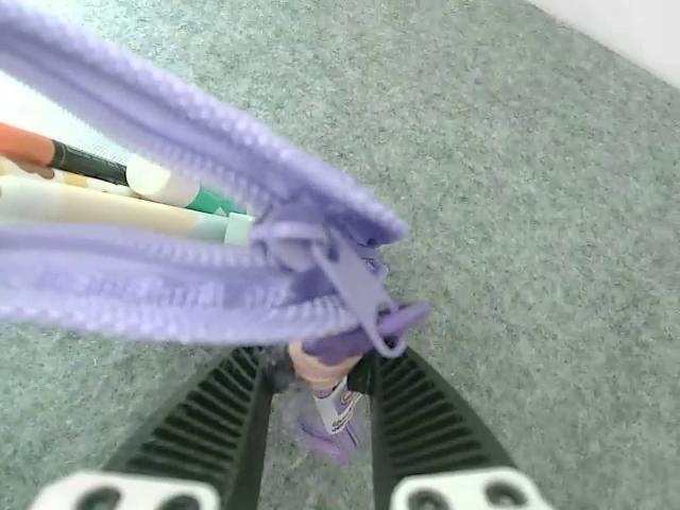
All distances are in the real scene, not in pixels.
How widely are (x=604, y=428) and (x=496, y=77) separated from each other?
23.3cm

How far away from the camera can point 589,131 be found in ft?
1.059

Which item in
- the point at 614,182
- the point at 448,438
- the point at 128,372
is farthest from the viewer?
the point at 614,182

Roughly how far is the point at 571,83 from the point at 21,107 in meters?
0.363

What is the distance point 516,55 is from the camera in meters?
0.349

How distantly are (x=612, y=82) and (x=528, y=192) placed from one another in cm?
12.2

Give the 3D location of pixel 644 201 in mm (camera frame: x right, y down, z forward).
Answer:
(193, -31, 301)

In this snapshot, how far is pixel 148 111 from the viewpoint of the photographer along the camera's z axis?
0.092m

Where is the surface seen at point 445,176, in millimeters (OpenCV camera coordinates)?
(69, -46, 301)

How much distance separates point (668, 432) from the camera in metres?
0.242

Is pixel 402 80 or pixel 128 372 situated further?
pixel 402 80

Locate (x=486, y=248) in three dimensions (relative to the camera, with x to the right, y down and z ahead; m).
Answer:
(0.088, -0.001, 0.281)

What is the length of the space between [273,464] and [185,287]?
0.507ft

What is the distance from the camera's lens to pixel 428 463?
0.085m

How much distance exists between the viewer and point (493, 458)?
0.084 m

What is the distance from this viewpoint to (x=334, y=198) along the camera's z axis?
10.3 centimetres

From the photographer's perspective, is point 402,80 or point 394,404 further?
point 402,80

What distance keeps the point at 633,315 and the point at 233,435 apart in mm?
256

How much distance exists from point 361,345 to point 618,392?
0.659 ft

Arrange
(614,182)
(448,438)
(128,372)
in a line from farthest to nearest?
(614,182) > (128,372) > (448,438)

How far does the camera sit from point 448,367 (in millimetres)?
249

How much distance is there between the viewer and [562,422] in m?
0.241

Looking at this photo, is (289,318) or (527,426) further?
(527,426)
